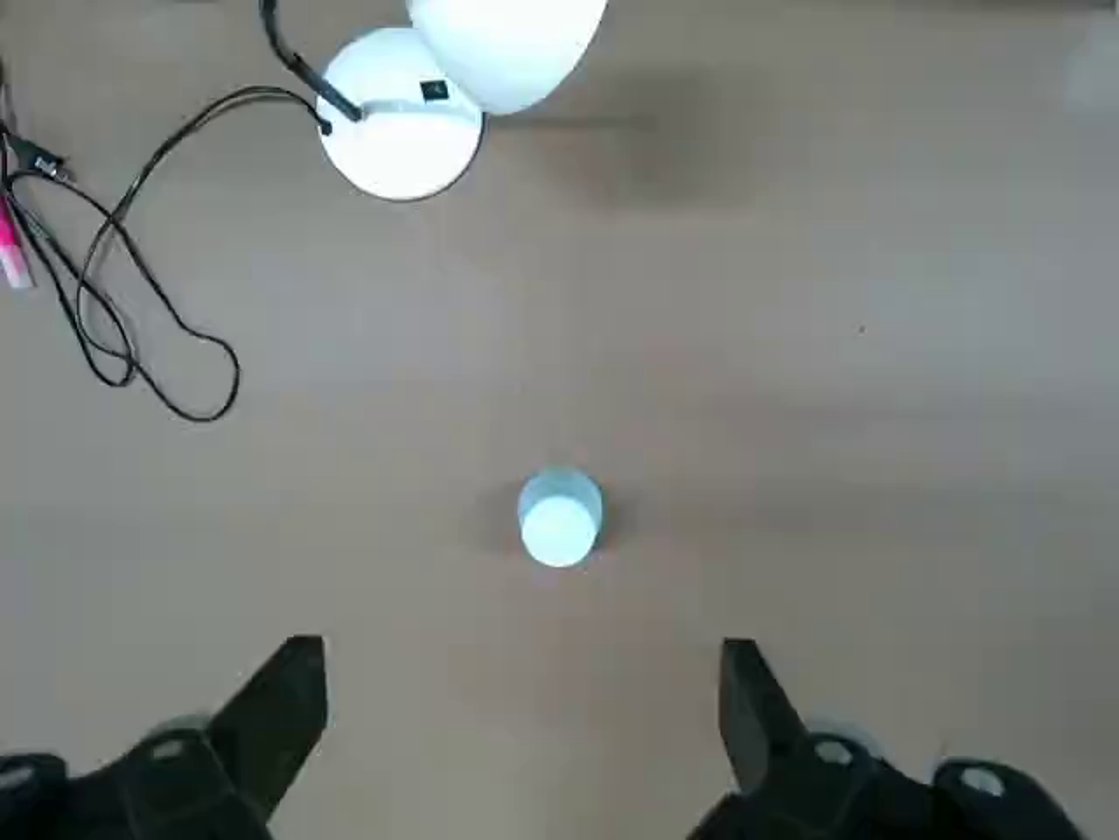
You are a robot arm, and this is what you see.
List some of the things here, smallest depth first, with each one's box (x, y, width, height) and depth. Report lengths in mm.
black cable: [259, 0, 105, 122], 535 mm
white desk lamp: [261, 0, 346, 201], 550 mm
pink marker: [0, 200, 35, 89], 583 mm
black cable: [0, 86, 332, 338], 599 mm

